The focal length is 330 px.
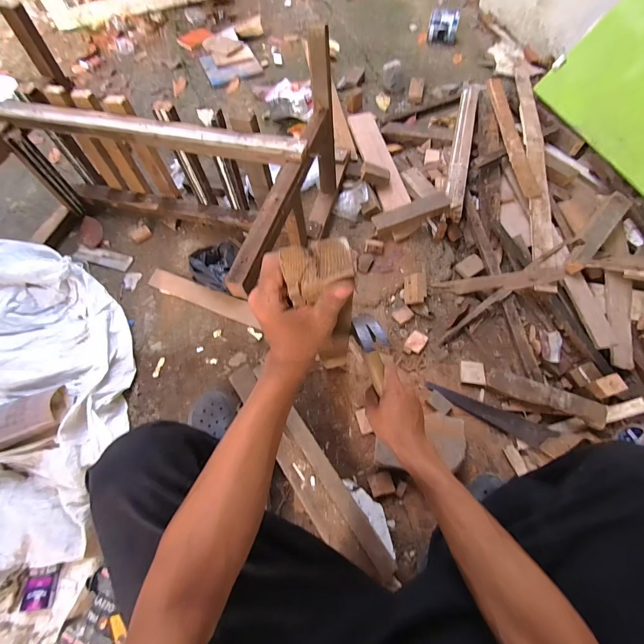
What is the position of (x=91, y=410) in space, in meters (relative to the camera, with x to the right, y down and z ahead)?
(-0.573, 0.219, 0.833)

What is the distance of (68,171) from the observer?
134.3 centimetres

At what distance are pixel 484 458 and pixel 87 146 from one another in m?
1.481

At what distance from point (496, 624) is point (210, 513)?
30.1cm

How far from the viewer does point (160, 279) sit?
1.068 meters

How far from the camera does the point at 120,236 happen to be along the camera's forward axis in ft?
3.793

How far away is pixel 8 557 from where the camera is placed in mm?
733

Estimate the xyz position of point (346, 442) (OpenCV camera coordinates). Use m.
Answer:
(0.063, 0.305, 0.851)

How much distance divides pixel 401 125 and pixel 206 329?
1076mm

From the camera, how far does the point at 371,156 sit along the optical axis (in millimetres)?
1219

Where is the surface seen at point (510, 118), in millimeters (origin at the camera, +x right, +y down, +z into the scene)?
(639, -691, 1110)

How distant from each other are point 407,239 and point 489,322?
35.7 centimetres

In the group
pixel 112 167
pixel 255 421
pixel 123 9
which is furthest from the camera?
pixel 123 9

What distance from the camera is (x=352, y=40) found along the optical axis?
5.274ft

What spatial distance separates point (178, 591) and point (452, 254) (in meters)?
1.040

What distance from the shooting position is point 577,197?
41.67 inches

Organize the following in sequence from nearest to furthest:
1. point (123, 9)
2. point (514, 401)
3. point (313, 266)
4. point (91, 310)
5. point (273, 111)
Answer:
point (313, 266), point (514, 401), point (91, 310), point (273, 111), point (123, 9)

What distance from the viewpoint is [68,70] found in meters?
1.659

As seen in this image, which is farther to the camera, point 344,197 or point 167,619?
point 344,197

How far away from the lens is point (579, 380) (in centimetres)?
83.2

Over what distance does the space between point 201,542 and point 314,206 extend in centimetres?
101.4

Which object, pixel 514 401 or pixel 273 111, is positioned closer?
pixel 514 401

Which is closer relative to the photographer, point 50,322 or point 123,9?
point 50,322
